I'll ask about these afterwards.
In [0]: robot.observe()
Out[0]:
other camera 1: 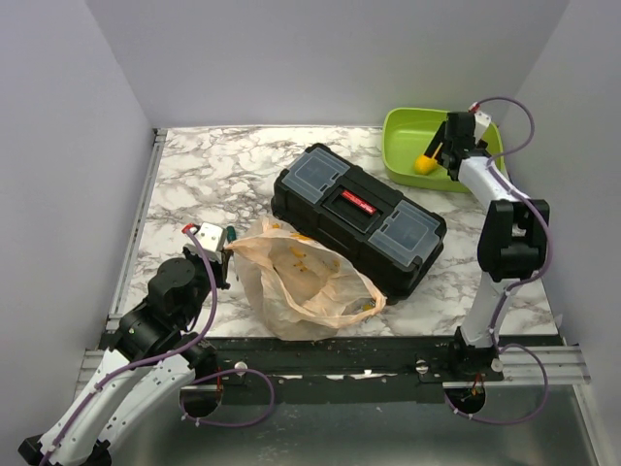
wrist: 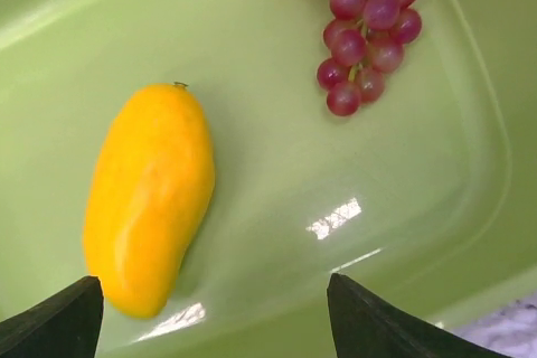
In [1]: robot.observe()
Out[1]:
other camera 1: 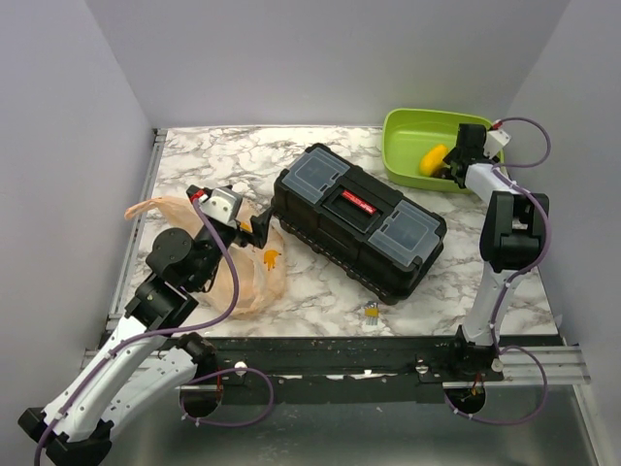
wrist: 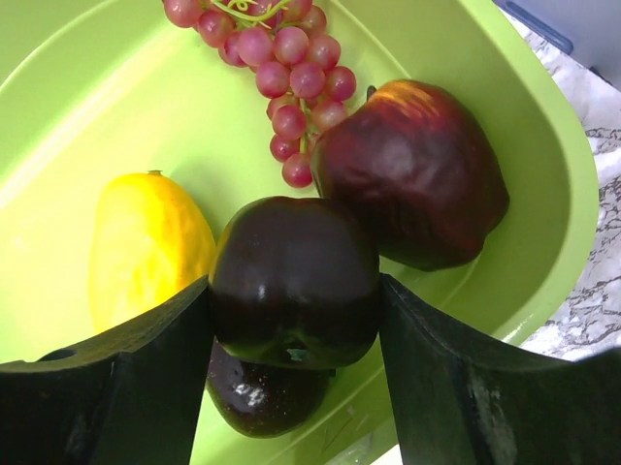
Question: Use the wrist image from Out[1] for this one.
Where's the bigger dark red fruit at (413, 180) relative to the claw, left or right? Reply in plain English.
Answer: Right.

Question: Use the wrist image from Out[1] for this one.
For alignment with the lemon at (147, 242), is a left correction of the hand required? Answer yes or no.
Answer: Yes

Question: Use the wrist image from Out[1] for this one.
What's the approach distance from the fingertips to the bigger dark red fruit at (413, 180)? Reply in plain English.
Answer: That'd be 2.7 centimetres.

